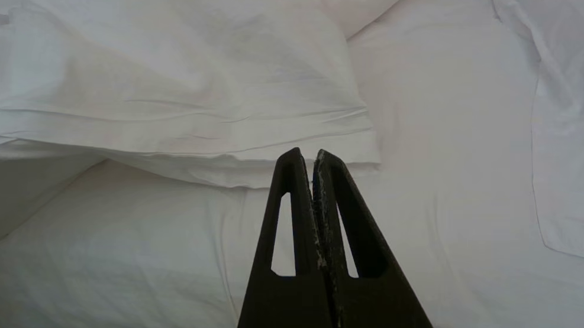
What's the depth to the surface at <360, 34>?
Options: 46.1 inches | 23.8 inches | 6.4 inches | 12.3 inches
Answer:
23.8 inches
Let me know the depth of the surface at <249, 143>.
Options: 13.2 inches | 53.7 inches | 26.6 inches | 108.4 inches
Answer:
13.2 inches
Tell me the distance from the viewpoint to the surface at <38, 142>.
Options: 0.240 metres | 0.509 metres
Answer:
0.240 metres
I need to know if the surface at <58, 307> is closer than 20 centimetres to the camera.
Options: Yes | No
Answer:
No
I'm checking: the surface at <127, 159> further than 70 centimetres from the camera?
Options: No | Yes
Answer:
No
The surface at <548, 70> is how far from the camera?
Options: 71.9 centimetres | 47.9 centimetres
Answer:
47.9 centimetres
